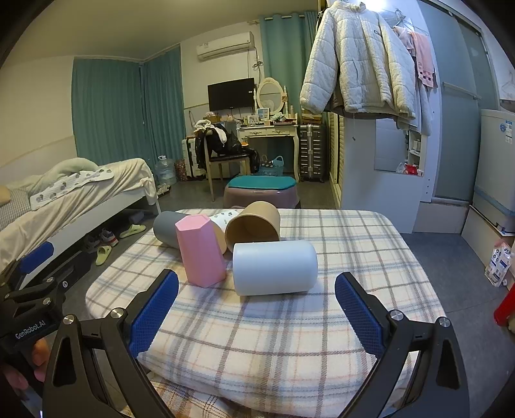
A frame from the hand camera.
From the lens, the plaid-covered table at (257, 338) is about 0.196 meters away.
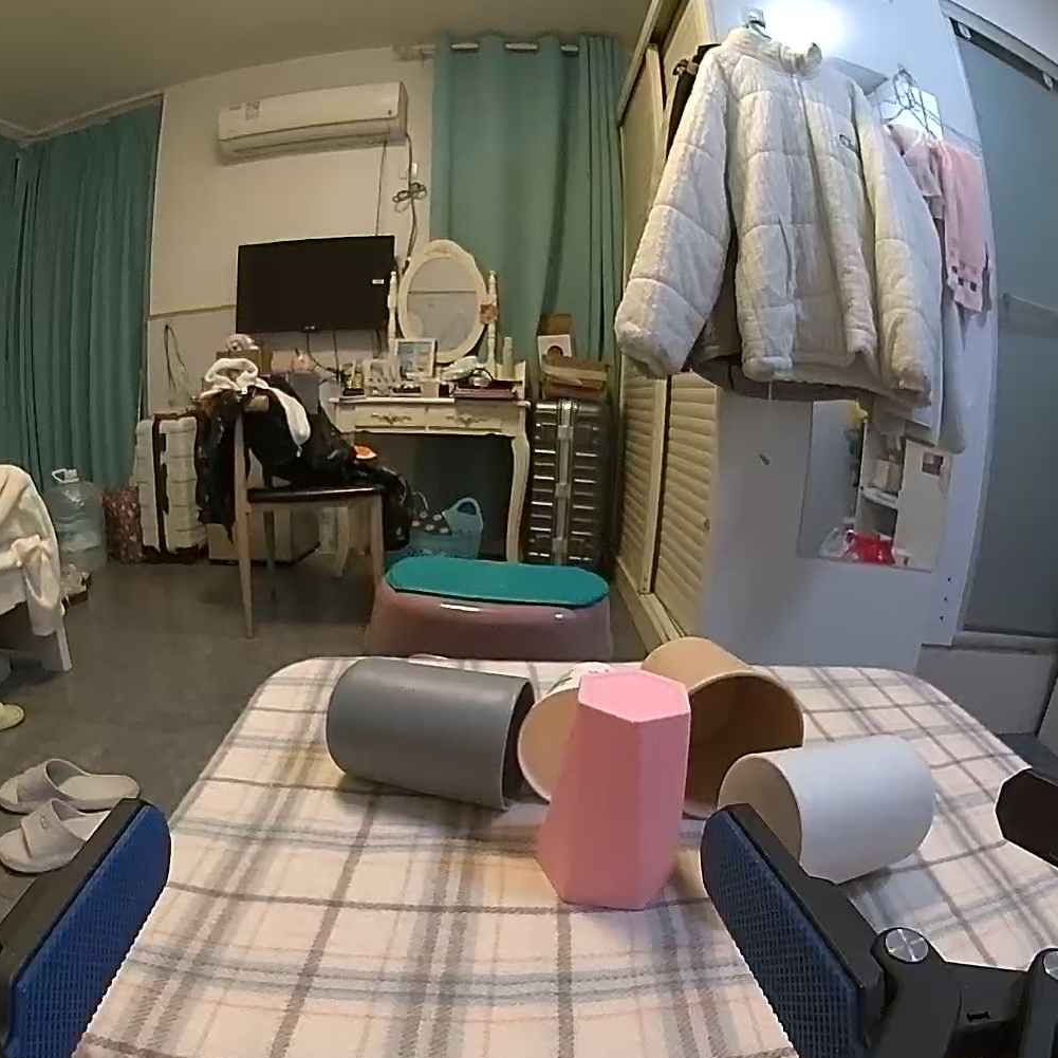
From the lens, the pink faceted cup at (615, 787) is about 0.252 meters away.
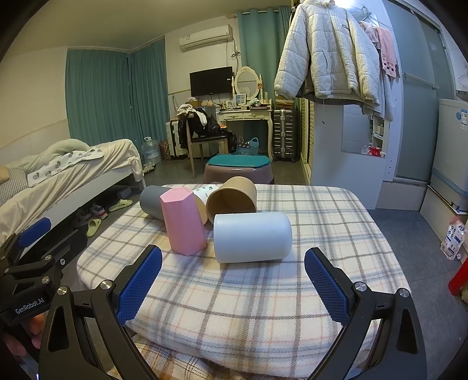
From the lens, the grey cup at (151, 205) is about 0.345 meters away.
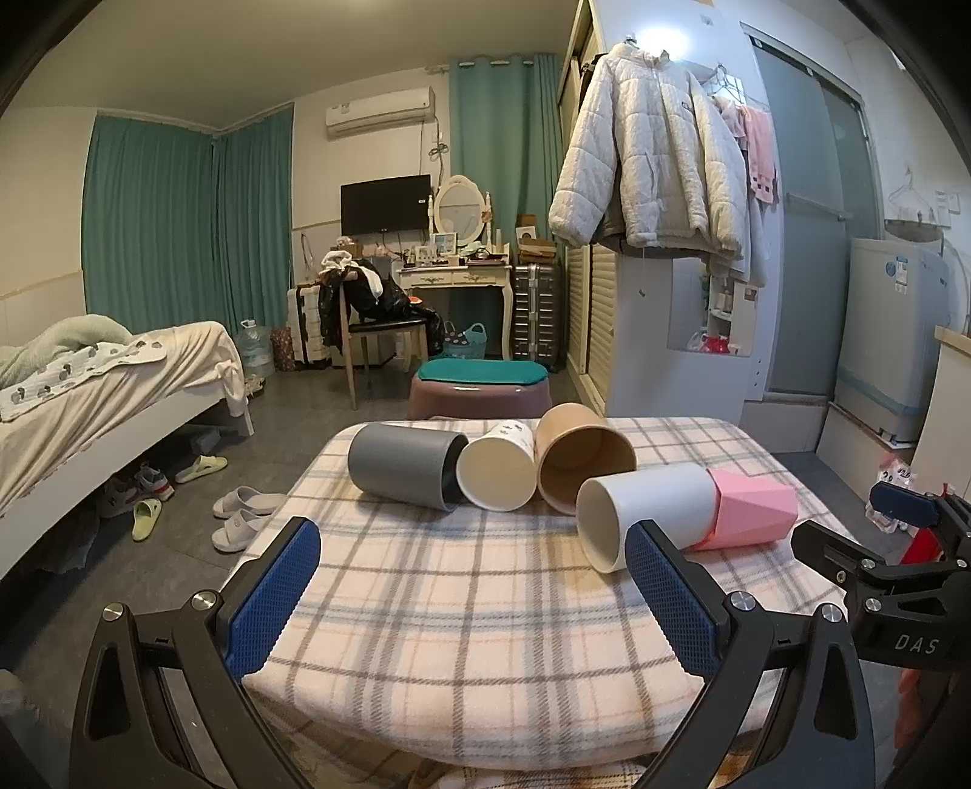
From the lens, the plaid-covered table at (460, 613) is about 0.226 meters away.
